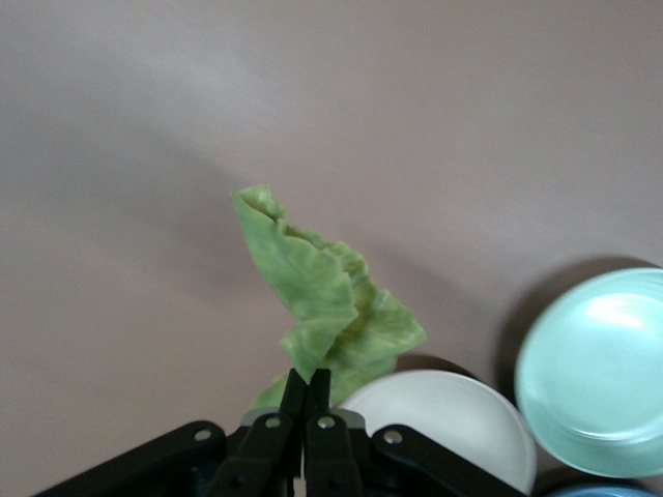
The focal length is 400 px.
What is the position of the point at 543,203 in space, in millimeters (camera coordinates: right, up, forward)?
(183, 44, 350)

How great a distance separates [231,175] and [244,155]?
0.84 inches

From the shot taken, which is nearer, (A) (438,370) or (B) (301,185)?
(B) (301,185)

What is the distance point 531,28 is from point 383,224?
20.0cm

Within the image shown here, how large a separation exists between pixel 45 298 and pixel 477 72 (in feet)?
1.481

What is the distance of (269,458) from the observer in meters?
0.100

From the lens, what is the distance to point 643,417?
0.375 meters

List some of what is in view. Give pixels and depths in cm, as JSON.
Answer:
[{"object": "beige plate", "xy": [456, 425], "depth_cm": 38.5}, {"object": "lettuce", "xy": [321, 300], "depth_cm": 16.8}]

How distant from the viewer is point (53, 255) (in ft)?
1.249

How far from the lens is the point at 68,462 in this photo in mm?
423

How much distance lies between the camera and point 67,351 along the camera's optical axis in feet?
1.310

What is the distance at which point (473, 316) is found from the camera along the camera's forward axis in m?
0.372

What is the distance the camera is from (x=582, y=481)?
0.394 meters

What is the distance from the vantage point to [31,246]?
38.0cm

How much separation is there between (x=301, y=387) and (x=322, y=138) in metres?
0.253

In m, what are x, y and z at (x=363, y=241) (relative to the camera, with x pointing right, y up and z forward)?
(0.026, 0.010, 0.365)

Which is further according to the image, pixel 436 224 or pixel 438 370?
pixel 438 370
